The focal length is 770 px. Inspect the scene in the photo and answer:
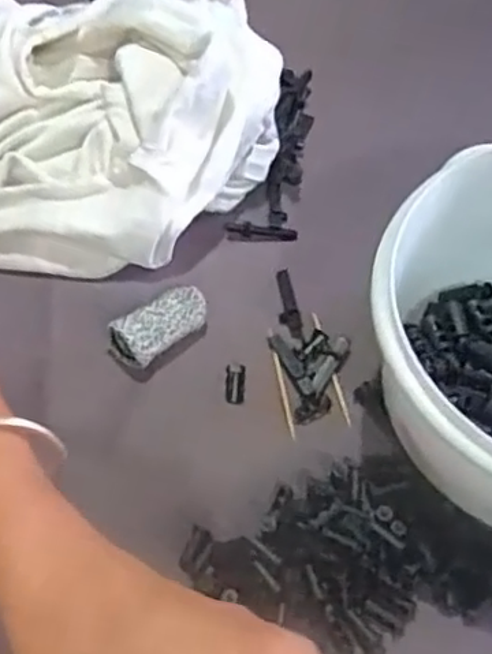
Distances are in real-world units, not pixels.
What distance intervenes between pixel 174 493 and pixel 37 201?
0.164 metres

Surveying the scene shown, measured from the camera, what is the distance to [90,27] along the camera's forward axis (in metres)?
0.408

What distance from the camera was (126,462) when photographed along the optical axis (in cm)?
32.2

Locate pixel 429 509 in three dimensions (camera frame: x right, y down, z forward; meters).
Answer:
(0.074, 0.074, 0.306)

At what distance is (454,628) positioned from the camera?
0.287 meters

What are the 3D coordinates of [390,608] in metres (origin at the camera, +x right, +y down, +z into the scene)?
(0.055, 0.108, 0.286)

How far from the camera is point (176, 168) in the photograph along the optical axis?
0.366 m

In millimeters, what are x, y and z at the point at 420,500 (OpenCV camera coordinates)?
(71, 71, 309)

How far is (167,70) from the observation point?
393mm

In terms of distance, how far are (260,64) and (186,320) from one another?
0.137 metres

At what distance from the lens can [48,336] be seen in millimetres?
368

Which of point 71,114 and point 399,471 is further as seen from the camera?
point 71,114

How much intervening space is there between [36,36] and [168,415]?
21.1 cm

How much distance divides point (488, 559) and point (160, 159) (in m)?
0.225

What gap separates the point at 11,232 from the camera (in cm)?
37.9

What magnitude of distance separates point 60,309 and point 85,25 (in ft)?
0.497

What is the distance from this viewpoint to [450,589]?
0.940 feet

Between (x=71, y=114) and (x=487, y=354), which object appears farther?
(x=71, y=114)

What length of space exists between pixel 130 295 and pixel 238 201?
0.076 m

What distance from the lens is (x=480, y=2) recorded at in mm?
490
